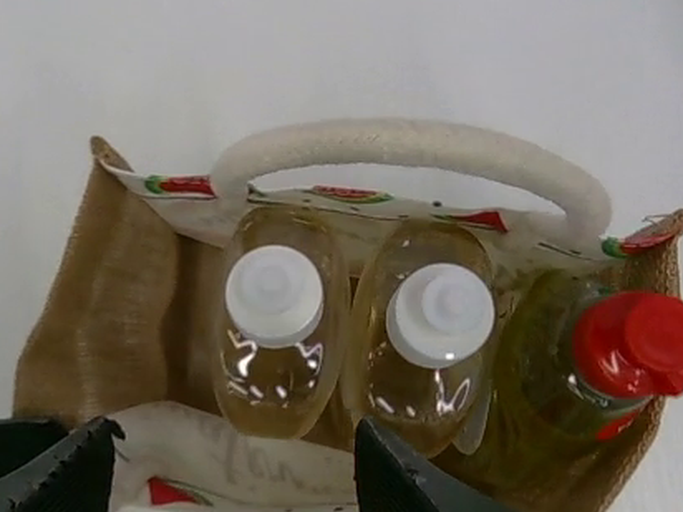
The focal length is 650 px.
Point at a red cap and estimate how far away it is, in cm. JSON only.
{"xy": [634, 345], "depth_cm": 17.9}
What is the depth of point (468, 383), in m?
0.220
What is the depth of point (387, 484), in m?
0.114
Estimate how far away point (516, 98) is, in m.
0.399
